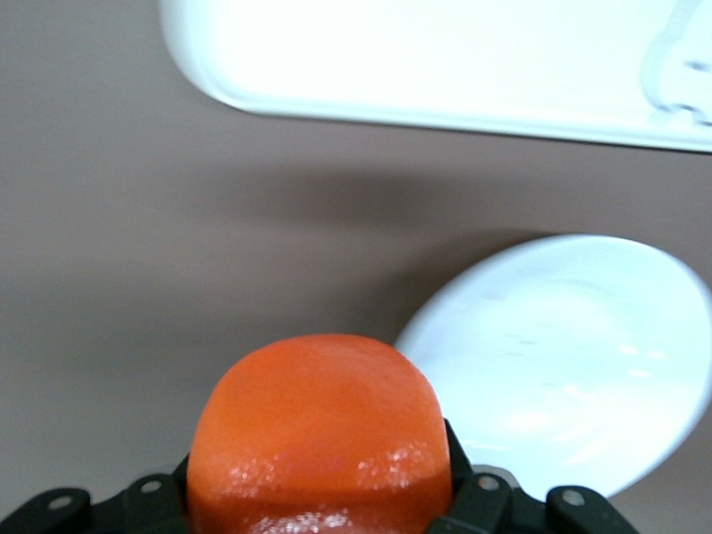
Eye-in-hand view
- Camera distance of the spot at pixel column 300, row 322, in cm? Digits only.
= 27.8
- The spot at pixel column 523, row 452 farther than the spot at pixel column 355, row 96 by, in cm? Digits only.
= 9.4
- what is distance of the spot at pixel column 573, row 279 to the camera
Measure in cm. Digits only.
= 26.9
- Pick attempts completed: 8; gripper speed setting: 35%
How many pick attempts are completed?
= 8 pick attempts have been completed.
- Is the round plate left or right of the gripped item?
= Right
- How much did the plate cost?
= I can't tell the plate's price from the photo.
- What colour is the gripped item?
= The gripped item is orange.
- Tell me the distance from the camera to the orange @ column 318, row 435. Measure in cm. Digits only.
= 10.9
